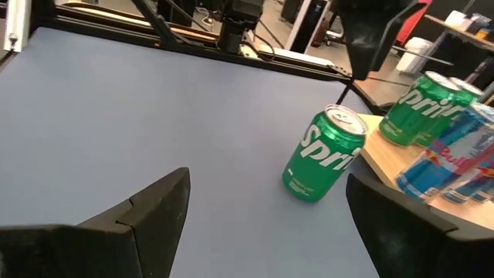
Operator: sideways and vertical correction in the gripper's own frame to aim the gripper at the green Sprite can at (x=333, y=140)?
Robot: 7.6 cm right, 3.7 cm down
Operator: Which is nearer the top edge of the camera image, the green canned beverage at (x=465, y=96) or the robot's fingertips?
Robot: The green canned beverage at (x=465, y=96)
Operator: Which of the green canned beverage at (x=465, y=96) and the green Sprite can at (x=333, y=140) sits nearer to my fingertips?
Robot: The green Sprite can
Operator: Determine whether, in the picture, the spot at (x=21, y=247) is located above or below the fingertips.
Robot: Below
